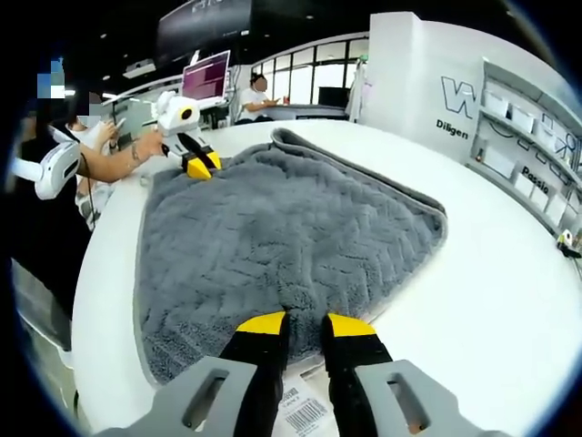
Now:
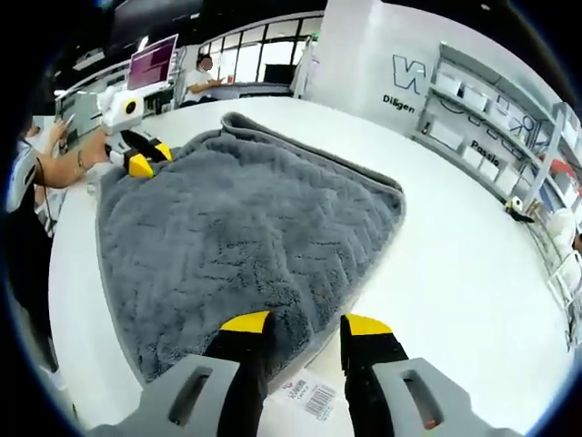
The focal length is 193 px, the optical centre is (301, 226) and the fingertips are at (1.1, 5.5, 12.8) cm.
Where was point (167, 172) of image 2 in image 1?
[217, 178]
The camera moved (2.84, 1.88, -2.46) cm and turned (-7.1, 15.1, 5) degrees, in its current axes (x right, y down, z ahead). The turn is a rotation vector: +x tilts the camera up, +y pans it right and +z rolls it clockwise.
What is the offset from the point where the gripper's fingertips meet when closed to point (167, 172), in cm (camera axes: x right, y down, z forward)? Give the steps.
Match in image 1: (217, 178)
Lens distortion: too large to triangulate
Estimated depth ~ 21.3 cm
Right of the camera ~ -18.6 cm
Down from the camera ~ -7.5 cm
Offset = (right, down, depth) - fingertips = (-18.6, -7.5, 21.3) - (1.1, 5.5, 12.8) = (-19.7, -13.0, 8.5) cm
Would closing now pinch that exact spot? no
